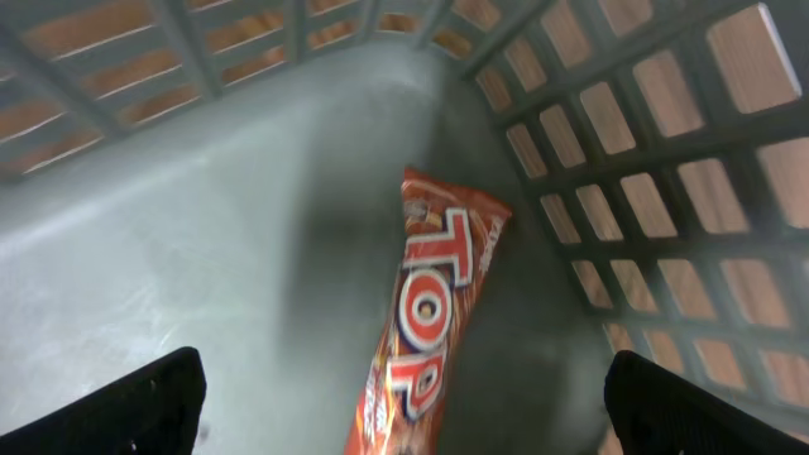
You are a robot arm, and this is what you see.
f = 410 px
<question>How far do the fingertips need to slide left or right to match up with the red pack, in metres? Roughly is fine.</question>
<answer>0.02 meters to the right</answer>
<question>How far to go forward till I'm level with the red pack, in metres? Roughly is fine.</question>
<answer>0.10 meters</answer>
